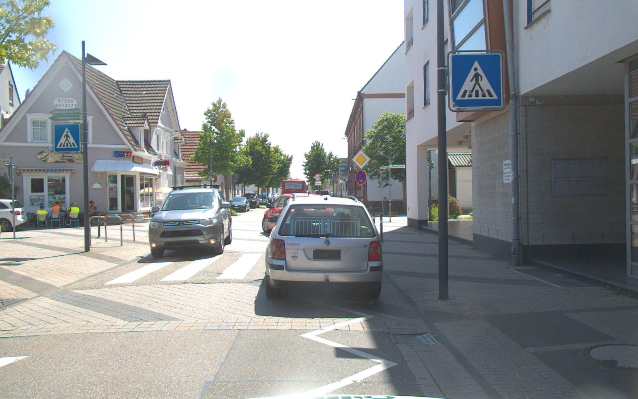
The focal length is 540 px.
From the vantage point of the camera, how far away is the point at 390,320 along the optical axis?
675cm

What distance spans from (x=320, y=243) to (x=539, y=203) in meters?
5.48

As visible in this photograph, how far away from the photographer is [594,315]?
6.33 metres

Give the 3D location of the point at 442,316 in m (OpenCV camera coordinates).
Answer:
(1.50, 1.46, 6.83)

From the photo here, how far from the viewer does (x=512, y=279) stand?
29.3ft

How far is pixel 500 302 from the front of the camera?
24.0 ft

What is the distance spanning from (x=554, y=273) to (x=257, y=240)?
1045 cm

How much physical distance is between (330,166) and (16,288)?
37.2 meters

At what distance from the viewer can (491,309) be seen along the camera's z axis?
7.19 m

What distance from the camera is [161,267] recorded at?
38.3 feet

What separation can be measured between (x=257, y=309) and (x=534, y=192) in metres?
6.08

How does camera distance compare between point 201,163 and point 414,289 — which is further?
point 201,163

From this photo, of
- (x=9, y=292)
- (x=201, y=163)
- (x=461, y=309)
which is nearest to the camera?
(x=461, y=309)

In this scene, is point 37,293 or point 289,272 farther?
point 37,293

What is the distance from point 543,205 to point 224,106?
123ft

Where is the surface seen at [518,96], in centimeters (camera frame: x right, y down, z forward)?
(375, -184, 1038)

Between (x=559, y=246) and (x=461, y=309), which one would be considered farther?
(x=559, y=246)

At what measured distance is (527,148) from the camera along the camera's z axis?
1052cm

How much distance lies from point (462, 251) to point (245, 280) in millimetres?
6039

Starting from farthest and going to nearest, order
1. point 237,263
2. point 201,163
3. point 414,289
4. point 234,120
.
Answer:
1. point 201,163
2. point 234,120
3. point 237,263
4. point 414,289

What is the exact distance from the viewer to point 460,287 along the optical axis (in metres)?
8.44

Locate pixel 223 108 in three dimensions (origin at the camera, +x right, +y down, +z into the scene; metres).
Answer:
(-8.54, -7.06, 45.38)

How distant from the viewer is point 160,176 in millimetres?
36300
